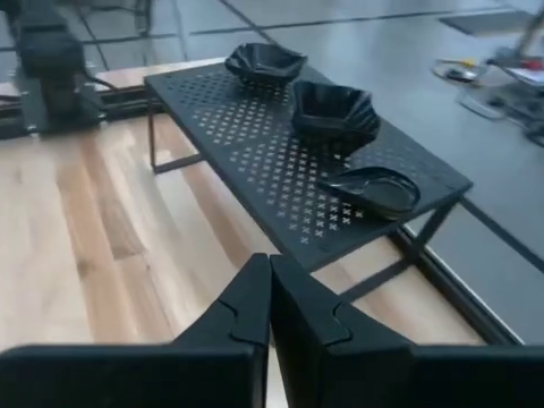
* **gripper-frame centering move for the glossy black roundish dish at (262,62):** Right by 23 mm and up by 60 mm
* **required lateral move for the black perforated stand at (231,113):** Left
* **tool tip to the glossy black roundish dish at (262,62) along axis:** 421 mm
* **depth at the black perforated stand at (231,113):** 429 mm
